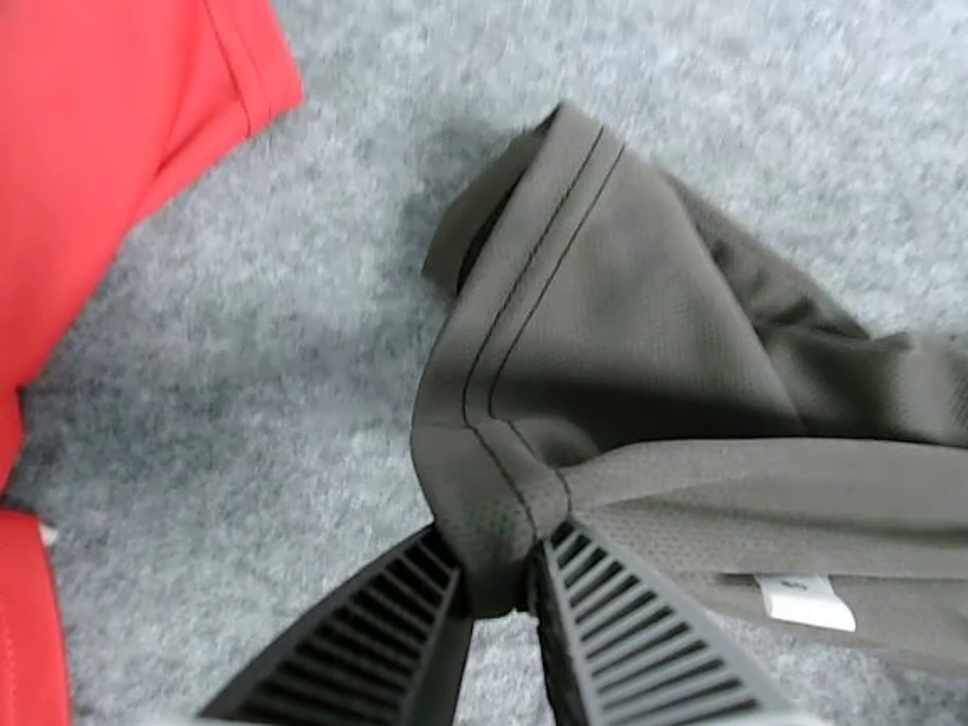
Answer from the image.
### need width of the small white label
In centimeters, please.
Probably around 1.1 cm.

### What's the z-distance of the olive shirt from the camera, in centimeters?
Depth: 19.0 cm.

